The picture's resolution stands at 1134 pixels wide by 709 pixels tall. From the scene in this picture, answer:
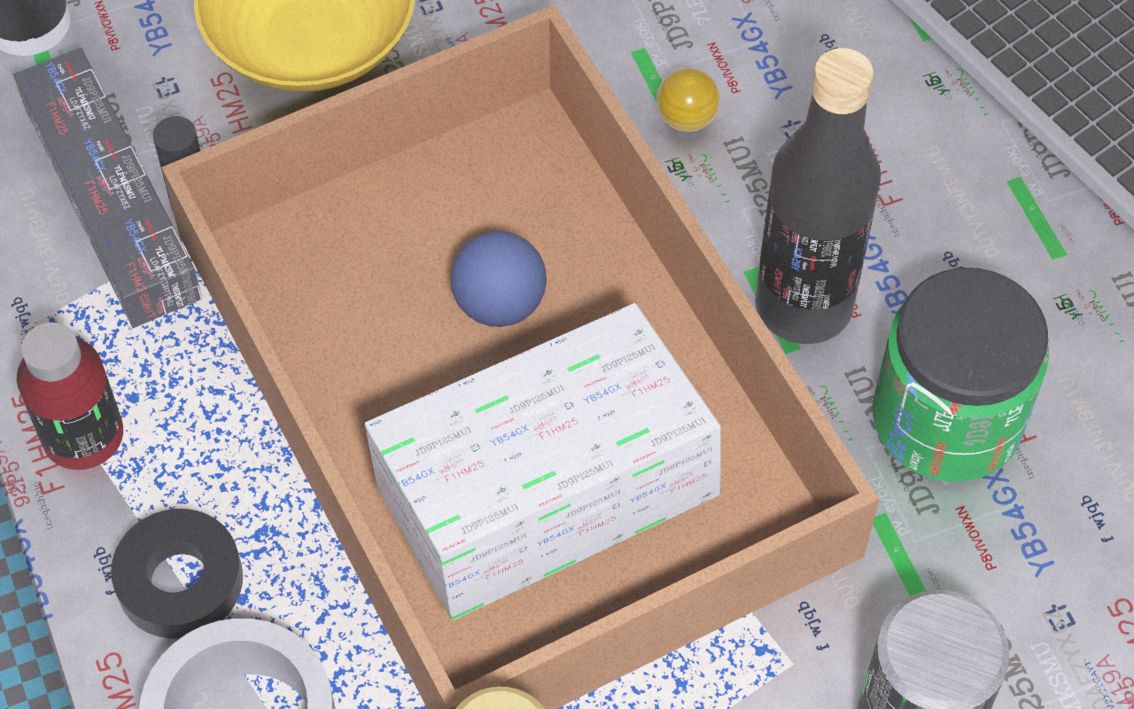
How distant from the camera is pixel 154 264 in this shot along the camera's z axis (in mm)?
1388

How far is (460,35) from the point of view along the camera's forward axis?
151.9cm

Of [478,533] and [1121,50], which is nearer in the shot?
[478,533]

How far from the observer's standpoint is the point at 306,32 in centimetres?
151.4

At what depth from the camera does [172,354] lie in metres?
1.400

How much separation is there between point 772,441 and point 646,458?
163mm

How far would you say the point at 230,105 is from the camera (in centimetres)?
149.1

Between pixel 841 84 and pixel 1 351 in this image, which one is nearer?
pixel 841 84

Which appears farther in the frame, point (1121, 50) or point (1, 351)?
point (1121, 50)

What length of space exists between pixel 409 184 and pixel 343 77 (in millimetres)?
78

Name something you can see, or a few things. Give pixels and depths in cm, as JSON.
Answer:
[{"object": "box", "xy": [545, 459], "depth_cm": 122.7}, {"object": "jar", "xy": [960, 374], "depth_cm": 127.5}]

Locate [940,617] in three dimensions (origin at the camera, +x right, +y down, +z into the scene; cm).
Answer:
(18.8, 13.3, 118.4)

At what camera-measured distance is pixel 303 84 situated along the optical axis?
144.8 centimetres

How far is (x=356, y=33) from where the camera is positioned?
1514 mm

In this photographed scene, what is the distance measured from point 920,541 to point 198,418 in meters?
0.426

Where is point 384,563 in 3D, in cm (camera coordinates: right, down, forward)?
(-9.7, 11.1, 125.0)

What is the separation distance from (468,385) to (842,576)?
0.246 m

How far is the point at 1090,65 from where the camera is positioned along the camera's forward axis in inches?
58.51
